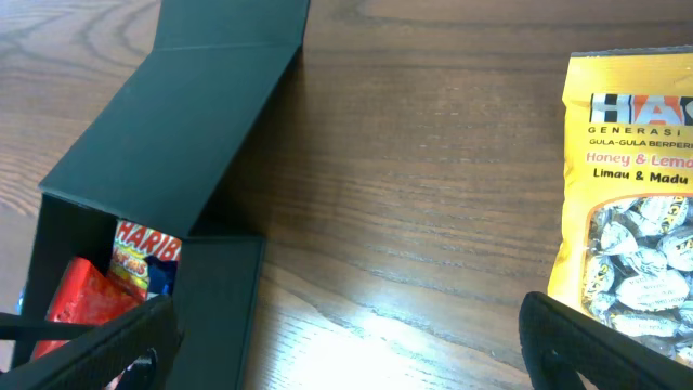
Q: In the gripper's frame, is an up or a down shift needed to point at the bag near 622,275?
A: Move the gripper down.
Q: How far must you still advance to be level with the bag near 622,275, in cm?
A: Approximately 6.4 cm.
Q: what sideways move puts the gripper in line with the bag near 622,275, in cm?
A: Probably 13.3 cm to the right.
